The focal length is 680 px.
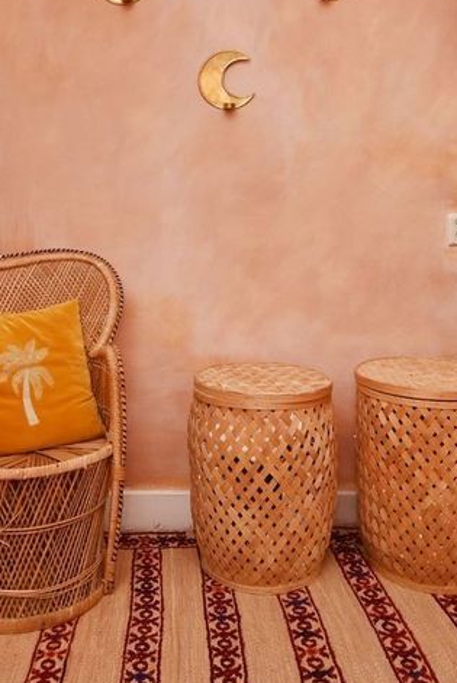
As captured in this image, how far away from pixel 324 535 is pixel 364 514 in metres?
0.17

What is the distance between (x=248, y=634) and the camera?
1755 mm

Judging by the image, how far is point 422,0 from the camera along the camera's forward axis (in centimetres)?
213

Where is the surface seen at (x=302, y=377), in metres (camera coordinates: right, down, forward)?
(0.21, 0.10, 1.99)

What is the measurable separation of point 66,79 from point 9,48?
0.68 ft

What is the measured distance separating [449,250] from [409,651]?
1.19 metres

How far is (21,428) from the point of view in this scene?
5.59 feet

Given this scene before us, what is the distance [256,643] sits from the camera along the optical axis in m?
1.72

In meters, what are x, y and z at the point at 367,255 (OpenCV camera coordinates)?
(0.45, -0.29, 2.25)

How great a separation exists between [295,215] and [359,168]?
257mm

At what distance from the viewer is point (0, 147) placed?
2089mm

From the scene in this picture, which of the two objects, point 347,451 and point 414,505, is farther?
point 347,451

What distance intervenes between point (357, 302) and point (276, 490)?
724 mm

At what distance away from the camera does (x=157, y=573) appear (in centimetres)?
203

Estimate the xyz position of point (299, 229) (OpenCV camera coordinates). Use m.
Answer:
(0.23, -0.37, 2.22)

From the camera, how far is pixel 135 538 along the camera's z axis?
2.25 meters

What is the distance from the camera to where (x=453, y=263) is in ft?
7.50

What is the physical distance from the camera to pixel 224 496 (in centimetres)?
189

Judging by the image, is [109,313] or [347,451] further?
[347,451]

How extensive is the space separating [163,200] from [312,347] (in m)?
0.68
